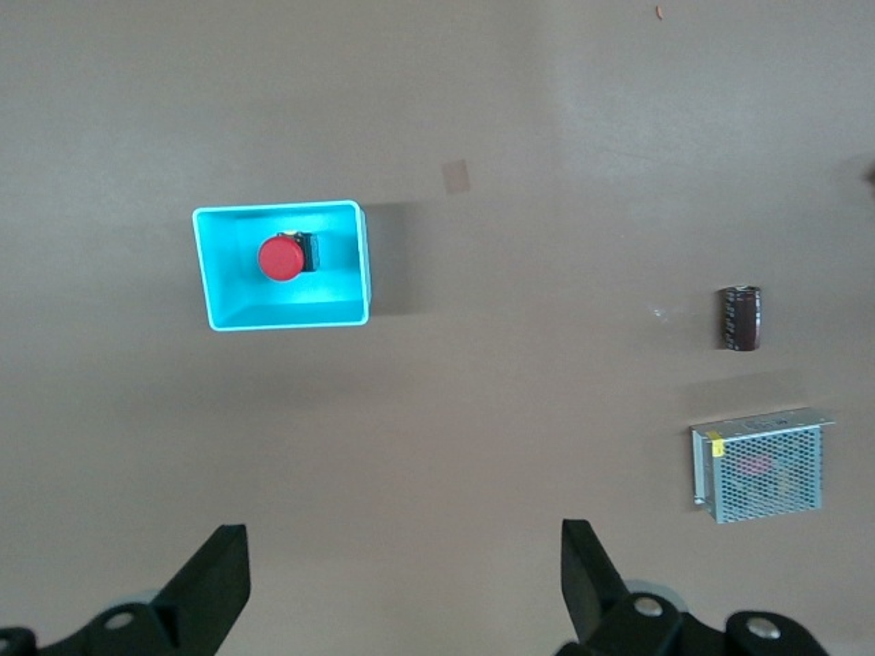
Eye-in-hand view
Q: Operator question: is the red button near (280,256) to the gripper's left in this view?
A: yes
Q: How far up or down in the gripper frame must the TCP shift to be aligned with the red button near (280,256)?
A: up by 0.103 m
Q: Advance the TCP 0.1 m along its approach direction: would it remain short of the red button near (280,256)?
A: yes
